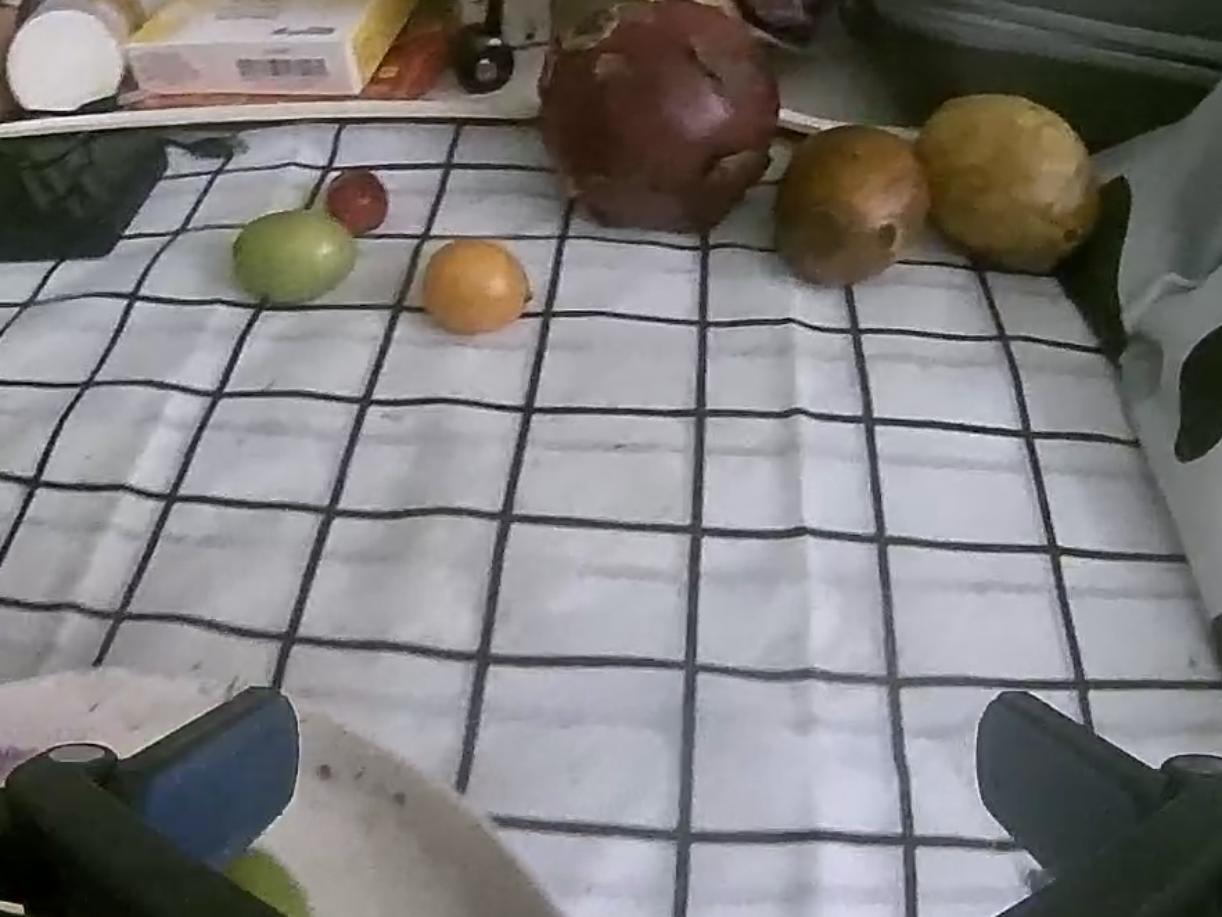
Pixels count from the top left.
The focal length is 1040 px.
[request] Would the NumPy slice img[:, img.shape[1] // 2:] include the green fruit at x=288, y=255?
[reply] No
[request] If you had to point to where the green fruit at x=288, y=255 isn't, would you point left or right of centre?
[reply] Right
